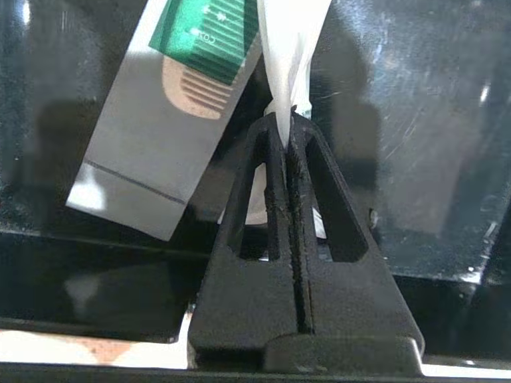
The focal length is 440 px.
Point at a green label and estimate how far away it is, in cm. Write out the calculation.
Pixel: (206, 28)
Edge pixels: (166, 3), (251, 44)
Span in the image = √((251 - 166)² + (44 - 3)²) = 94 px
Actual span ≈ 3.1 cm
Distance from the camera = focal length × actual span / span in the image = 440 × 3.1 / 94 = 14.5 cm
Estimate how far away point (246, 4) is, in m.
0.140
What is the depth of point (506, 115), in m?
0.156
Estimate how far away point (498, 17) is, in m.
0.146
